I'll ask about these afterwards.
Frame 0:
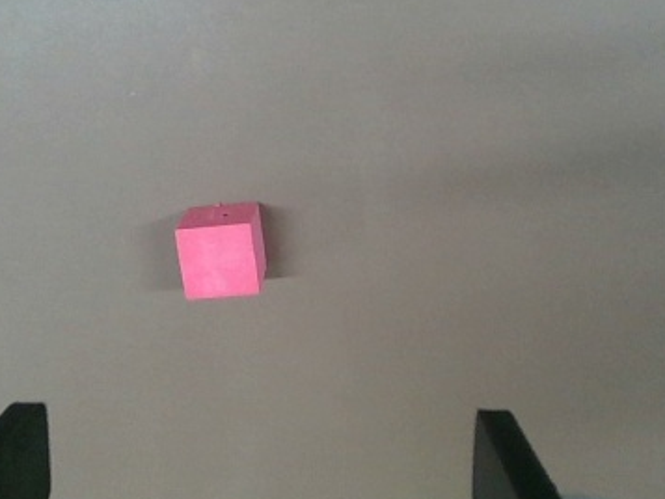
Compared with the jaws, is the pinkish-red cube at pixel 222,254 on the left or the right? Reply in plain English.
Looks like left.
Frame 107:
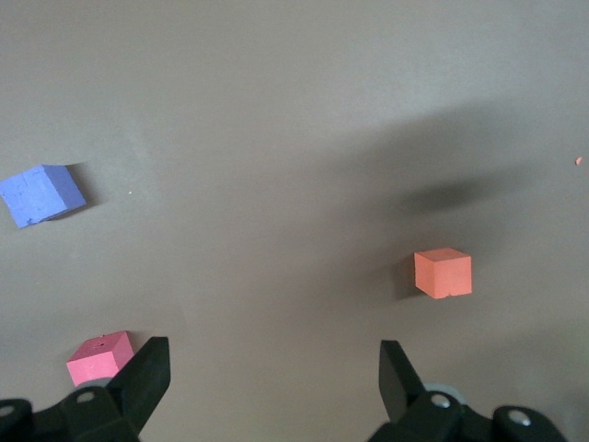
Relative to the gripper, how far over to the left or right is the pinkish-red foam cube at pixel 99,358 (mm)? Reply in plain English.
About 255 mm to the left.
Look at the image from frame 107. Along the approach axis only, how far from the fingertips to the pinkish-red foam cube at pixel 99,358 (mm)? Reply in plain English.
The pinkish-red foam cube at pixel 99,358: 298 mm.
